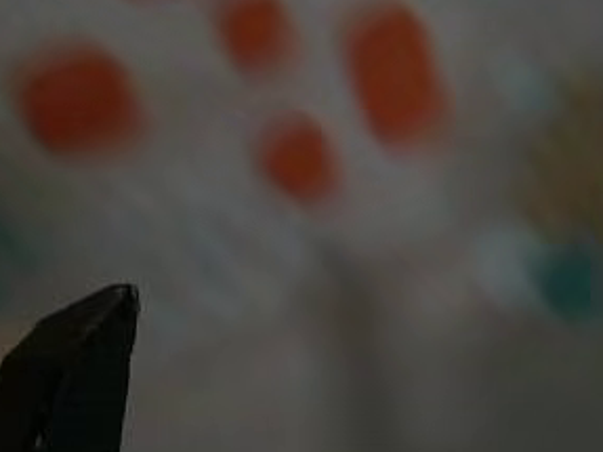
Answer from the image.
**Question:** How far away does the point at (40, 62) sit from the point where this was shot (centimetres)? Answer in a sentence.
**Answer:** From the viewpoint of this photo, the point at (40, 62) is 21.1 cm away.

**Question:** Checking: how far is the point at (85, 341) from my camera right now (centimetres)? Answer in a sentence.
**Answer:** The distance from the camera to the point at (85, 341) is 9.2 cm.

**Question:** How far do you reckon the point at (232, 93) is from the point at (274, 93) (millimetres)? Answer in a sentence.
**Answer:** A straight line from the point at (232, 93) to the point at (274, 93) would be 11 mm long.

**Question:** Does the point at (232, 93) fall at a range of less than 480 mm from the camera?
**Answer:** yes

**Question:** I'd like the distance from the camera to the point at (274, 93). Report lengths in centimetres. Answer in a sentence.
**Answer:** In this image, the depth of the point at (274, 93) is roughly 22.1 cm.

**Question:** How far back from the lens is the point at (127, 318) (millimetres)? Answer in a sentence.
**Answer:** Seen from the camera, the point at (127, 318) lies at a depth of 110 mm.

